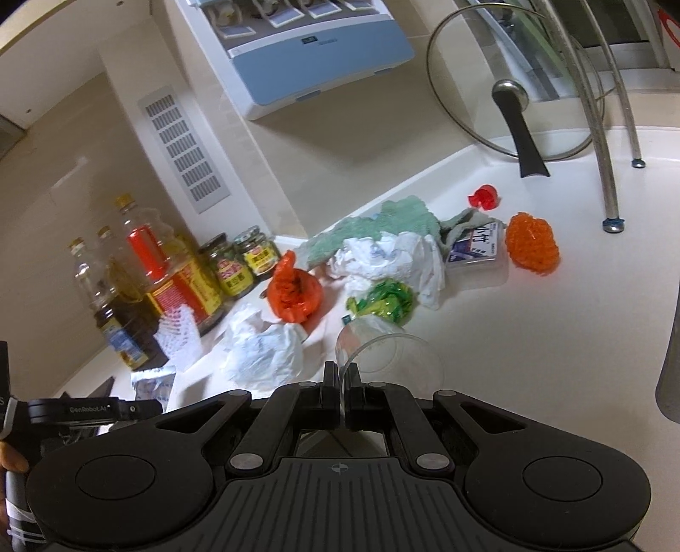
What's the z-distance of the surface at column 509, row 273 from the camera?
28.0 cm

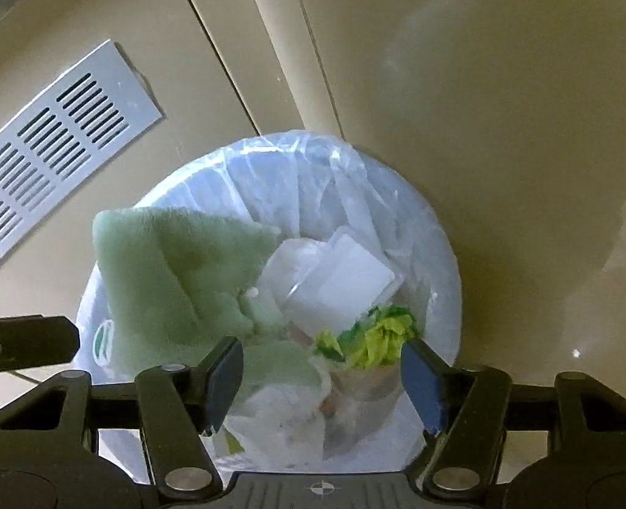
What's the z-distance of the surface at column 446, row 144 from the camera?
22.1 cm

